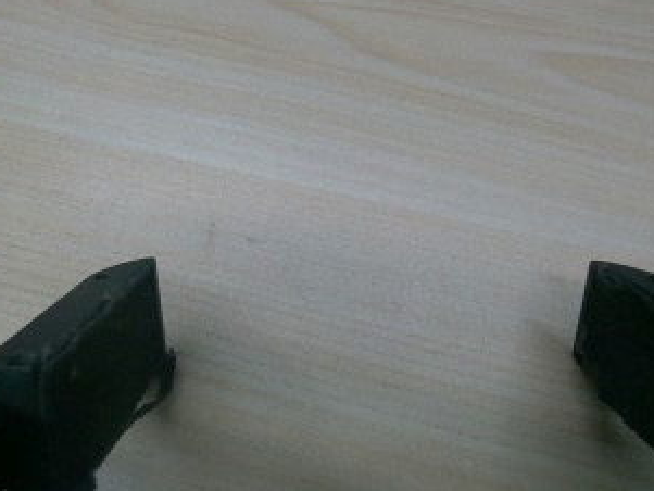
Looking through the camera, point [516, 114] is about 13.3 centimeters away.
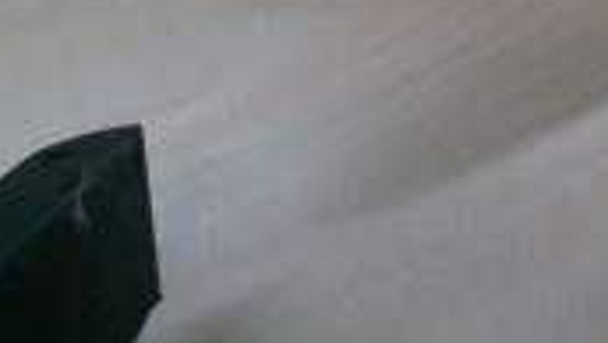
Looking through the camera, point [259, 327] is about 11.5 centimeters away.
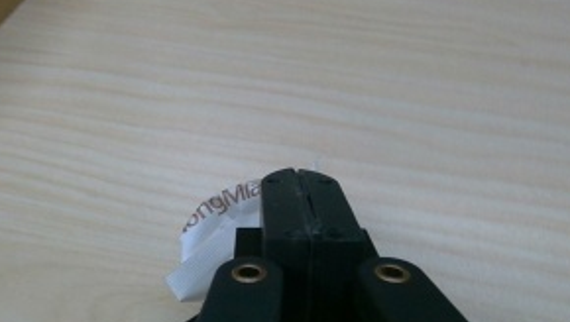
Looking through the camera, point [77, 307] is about 14.9 centimeters away.
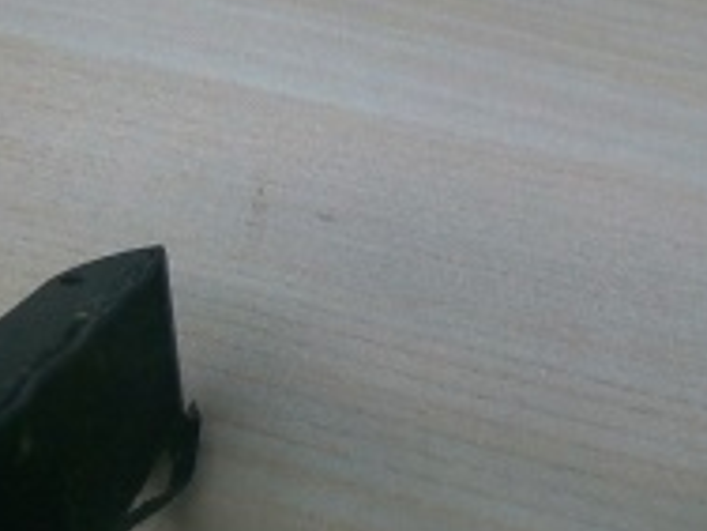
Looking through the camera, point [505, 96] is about 12.1 centimeters away.
